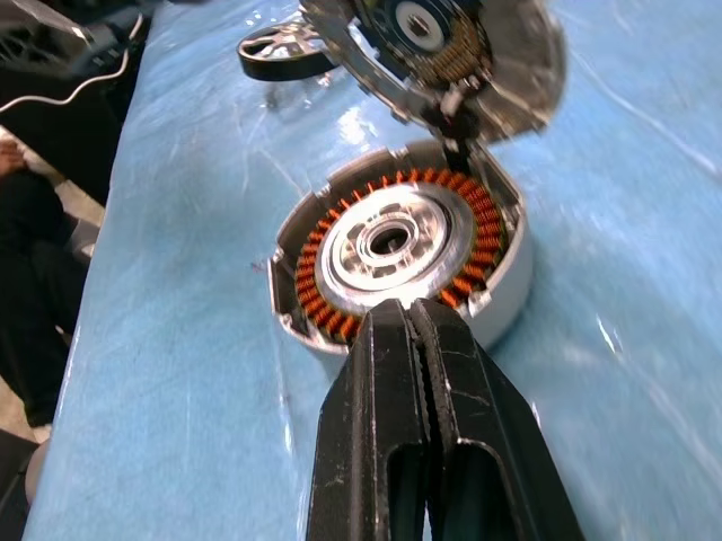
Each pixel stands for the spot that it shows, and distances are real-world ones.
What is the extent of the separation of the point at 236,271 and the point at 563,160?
0.157m

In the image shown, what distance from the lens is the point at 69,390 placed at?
8.82 inches

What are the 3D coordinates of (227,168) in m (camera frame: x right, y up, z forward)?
(-0.085, 0.069, 0.294)

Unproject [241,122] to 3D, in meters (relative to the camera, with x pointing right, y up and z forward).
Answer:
(-0.084, 0.111, 0.327)

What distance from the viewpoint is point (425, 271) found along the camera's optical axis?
144 millimetres

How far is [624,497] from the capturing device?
11.3 centimetres

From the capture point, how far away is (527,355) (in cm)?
14.4

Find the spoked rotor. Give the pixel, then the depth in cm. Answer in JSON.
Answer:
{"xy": [282, 50], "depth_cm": 32.3}

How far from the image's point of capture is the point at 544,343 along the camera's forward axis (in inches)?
5.68

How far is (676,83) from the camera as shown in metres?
0.182

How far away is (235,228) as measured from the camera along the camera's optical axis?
0.247 metres

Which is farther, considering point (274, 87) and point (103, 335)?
point (274, 87)

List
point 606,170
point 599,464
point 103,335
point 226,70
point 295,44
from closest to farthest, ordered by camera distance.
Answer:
1. point 599,464
2. point 606,170
3. point 103,335
4. point 295,44
5. point 226,70

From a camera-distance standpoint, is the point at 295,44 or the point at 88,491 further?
the point at 295,44

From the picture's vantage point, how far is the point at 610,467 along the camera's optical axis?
11.8 cm

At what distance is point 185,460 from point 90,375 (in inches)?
3.53

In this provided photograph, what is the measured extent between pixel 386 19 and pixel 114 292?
0.215 m

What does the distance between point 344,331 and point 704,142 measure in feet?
0.482
